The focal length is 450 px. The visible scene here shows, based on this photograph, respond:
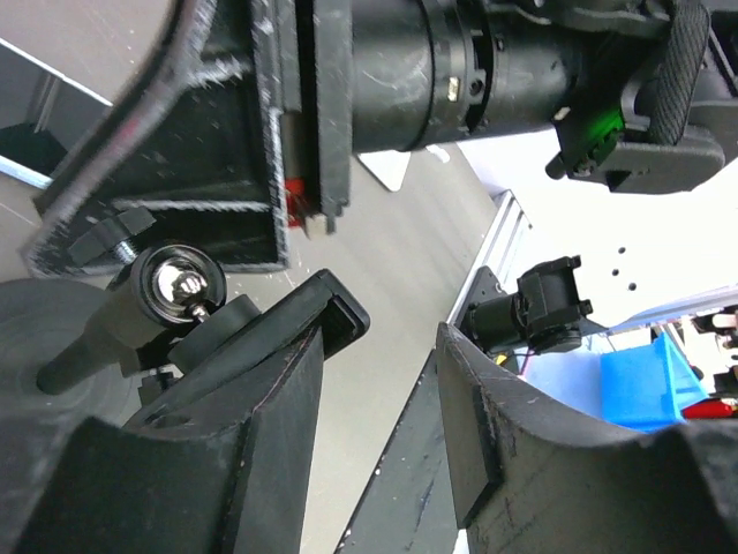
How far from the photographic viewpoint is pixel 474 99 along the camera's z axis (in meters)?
0.16

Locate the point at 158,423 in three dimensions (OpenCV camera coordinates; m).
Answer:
(-0.035, 0.024, 0.073)

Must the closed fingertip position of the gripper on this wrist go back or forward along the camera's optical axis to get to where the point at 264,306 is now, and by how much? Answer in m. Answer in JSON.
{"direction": "forward", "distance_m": 0.198}

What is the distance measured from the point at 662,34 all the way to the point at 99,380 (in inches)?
11.97

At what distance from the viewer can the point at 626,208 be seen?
70.3 centimetres

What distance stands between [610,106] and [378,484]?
0.32m

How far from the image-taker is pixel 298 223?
0.15m

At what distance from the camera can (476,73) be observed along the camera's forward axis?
15.5 centimetres

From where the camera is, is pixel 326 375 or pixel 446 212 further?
pixel 446 212

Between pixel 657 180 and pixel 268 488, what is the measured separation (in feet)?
0.61

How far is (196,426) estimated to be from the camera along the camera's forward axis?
0.224ft

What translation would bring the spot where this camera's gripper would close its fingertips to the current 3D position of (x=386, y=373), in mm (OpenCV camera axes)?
(10, 70, 272)

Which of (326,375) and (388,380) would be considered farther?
(388,380)

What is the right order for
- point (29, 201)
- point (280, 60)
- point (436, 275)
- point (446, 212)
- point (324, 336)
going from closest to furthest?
point (280, 60) < point (324, 336) < point (29, 201) < point (436, 275) < point (446, 212)

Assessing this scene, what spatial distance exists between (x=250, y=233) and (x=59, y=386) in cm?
14.7

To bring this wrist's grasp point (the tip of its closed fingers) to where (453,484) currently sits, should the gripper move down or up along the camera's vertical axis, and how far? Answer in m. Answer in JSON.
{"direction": "down", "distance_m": 0.036}

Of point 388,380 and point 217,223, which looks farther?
point 388,380

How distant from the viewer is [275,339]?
0.12 meters

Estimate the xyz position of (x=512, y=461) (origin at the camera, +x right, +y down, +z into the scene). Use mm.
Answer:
(20, 27, 66)

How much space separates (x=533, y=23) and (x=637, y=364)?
75.0cm

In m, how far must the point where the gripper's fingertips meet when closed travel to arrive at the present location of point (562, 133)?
0.12

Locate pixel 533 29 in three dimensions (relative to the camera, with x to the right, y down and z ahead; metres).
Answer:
(0.056, -0.088, 0.158)

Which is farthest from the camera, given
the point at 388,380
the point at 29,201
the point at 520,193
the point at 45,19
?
the point at 520,193

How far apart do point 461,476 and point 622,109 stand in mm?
142

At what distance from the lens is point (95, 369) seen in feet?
0.61

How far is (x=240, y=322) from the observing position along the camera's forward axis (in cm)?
12.2

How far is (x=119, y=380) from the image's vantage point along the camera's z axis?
0.26m
